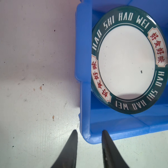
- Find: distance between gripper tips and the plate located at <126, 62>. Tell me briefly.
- The plate located at <126, 62> is 17.0 centimetres away.
